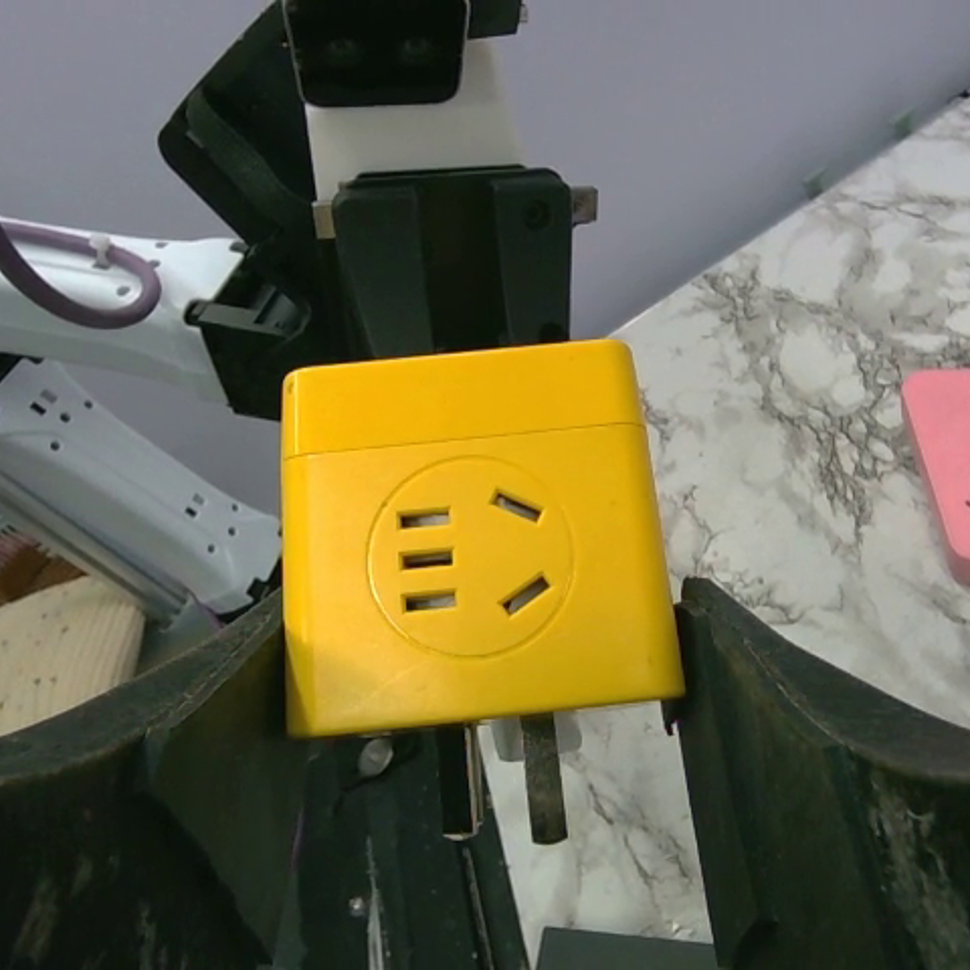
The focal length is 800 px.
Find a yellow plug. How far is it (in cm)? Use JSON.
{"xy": [475, 560], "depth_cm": 11.7}
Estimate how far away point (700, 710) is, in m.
0.12
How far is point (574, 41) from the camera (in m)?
0.69
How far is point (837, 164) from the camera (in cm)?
80.8
